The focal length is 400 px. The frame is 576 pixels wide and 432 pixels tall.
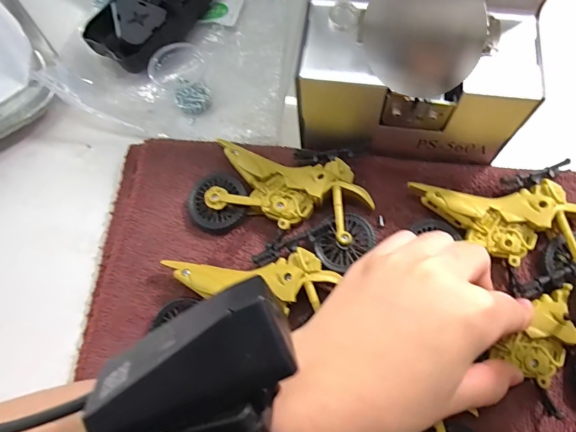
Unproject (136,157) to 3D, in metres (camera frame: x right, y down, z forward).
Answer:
(-0.100, -0.039, 0.274)

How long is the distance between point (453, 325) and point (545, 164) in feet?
0.487

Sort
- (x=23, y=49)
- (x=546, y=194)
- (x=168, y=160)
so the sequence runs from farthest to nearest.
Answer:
(x=23, y=49) → (x=168, y=160) → (x=546, y=194)

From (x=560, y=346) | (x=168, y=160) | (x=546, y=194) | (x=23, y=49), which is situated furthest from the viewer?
(x=23, y=49)

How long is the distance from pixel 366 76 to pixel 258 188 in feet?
0.307

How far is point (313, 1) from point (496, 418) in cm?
24.8

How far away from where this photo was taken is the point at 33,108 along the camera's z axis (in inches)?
11.30

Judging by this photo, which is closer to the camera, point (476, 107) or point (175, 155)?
point (476, 107)

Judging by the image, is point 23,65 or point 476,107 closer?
point 476,107

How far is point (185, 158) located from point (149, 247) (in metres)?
0.065

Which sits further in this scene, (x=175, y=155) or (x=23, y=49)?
(x=23, y=49)

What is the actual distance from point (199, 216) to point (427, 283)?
150mm

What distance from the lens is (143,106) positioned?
0.301 metres

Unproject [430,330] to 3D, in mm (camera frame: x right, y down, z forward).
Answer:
(57, 46, 156)

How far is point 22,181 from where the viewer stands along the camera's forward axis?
0.314 m

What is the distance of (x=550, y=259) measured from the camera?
0.227 metres

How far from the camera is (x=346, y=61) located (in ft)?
0.687

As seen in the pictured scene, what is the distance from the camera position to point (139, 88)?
1.036 ft

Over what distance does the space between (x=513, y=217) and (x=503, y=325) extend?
94 millimetres

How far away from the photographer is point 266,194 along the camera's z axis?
0.250 metres

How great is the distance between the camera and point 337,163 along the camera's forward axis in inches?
9.78

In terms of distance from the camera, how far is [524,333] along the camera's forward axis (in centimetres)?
20.9

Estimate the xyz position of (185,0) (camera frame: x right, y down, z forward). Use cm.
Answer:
(-7.5, -16.0, 30.3)
